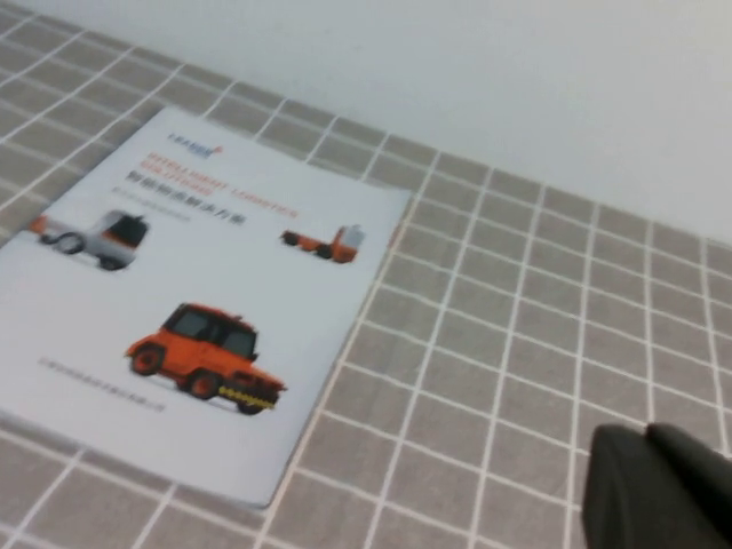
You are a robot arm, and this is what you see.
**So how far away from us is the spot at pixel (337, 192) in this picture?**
54.4 cm

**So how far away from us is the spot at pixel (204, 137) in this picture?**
55.4 cm

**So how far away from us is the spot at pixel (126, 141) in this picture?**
53.3 cm

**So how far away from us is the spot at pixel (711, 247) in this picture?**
61.0 cm

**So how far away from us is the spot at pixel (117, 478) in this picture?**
33.3 cm

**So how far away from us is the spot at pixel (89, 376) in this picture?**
37.1 cm

